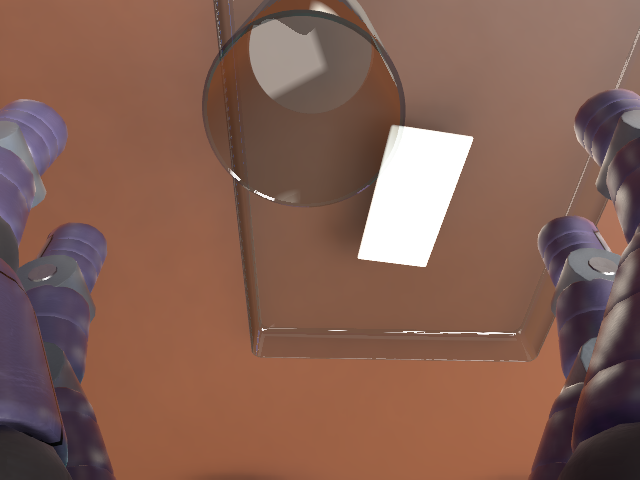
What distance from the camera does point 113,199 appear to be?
1.531 ft

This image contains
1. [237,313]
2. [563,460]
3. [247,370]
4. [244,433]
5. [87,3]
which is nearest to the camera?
[563,460]

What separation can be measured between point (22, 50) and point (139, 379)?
0.441 metres

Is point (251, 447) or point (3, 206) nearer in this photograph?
point (3, 206)

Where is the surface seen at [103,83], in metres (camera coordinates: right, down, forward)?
(-0.190, -0.137, 0.397)

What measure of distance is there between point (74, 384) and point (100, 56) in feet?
1.168

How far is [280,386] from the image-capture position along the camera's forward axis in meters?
0.647

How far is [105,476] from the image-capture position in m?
0.090

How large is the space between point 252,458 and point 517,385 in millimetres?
442

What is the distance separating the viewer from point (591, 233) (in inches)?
5.93

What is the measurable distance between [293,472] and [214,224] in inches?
20.63

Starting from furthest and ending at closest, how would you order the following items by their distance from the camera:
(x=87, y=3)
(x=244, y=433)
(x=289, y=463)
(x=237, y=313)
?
(x=289, y=463) → (x=244, y=433) → (x=237, y=313) → (x=87, y=3)

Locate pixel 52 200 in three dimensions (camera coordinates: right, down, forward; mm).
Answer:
(-276, -41, 468)

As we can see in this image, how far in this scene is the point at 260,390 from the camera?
0.653 meters

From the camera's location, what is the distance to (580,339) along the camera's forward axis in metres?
0.115

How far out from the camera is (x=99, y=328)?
0.579 meters

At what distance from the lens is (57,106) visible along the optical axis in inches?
16.13

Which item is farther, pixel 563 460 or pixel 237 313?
pixel 237 313

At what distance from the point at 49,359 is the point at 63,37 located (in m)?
0.363

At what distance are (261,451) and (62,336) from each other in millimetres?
710

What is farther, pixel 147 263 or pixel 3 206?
pixel 147 263

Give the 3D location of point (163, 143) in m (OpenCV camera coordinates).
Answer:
(-0.149, -0.092, 0.430)

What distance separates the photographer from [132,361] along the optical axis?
617 mm
